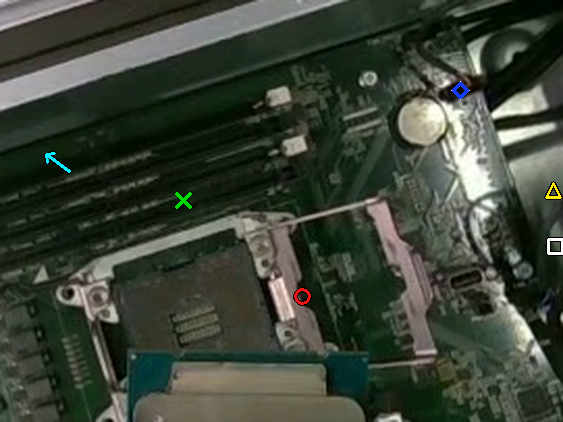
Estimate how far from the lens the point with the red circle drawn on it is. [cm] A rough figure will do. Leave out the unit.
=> 34
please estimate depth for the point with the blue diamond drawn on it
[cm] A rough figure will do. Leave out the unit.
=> 35
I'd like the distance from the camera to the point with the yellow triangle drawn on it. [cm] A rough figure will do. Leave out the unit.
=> 37
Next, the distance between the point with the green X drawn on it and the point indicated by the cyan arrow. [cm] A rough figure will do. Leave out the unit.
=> 6
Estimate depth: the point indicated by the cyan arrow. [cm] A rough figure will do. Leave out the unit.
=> 34
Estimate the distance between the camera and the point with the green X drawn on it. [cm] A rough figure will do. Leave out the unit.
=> 34
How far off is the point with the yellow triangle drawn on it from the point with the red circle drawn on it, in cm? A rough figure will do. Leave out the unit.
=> 12
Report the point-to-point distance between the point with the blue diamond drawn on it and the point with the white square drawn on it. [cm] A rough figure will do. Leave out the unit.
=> 8
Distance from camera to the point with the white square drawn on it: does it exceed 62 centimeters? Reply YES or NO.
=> NO
